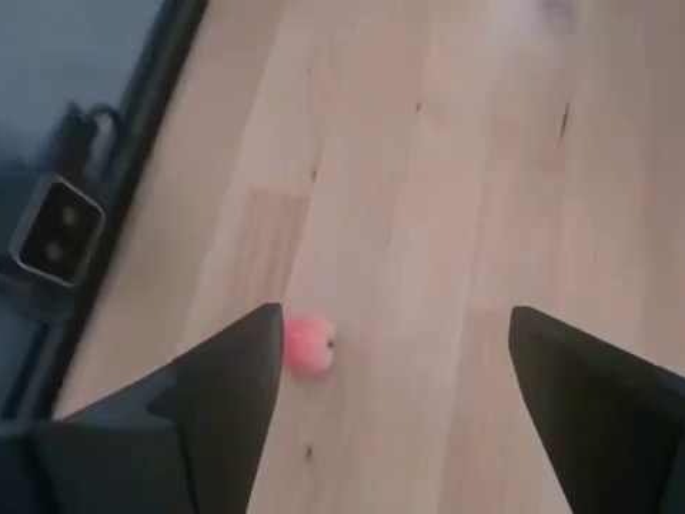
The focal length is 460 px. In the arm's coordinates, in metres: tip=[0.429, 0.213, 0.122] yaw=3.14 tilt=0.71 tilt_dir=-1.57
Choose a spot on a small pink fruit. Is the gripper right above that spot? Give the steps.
Small pink fruit: pixel (307, 330)
Where the gripper would land: (380, 381)
Offset right in the picture: about -0.034 m
Offset up in the picture: about 0.020 m
Picture right, in the arm's axes = (cos(yaw), sin(yaw)) = (cos(3.14), sin(3.14)) = (-1.000, 0.002)
Picture up, in the arm's axes = (-sin(yaw), cos(yaw)) = (-0.002, -1.000)
Move = offset right * picture right + offset up * picture up = -0.034 * (-1.000, 0.002) + 0.020 * (-0.002, -1.000) = (0.034, -0.020) m
Goal = tip + move = (0.429, 0.213) + (0.034, -0.020) = (0.463, 0.193) m
Length of the move = sqrt(0.034^2 + (-0.020)^2) = 0.039 m
Lined up (within 0.02 m)? 0.039 >= 0.02, so no
